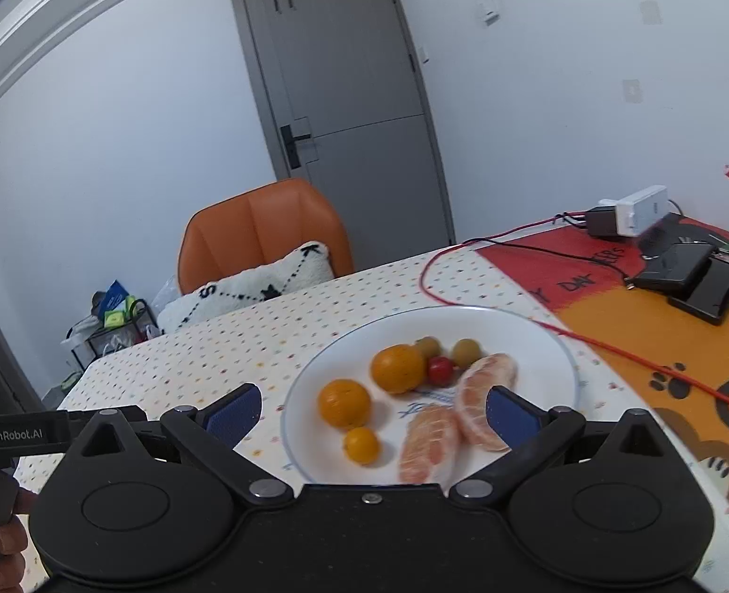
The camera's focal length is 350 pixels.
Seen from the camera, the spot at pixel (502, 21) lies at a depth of 31.6 in.
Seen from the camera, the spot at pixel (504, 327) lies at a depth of 10.8 in.
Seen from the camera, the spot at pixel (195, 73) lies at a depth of 56.6 in.
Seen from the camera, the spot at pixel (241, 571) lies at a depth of 1.4 in.
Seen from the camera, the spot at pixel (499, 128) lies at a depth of 44.4 in.
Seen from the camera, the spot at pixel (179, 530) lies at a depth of 1.6 in.
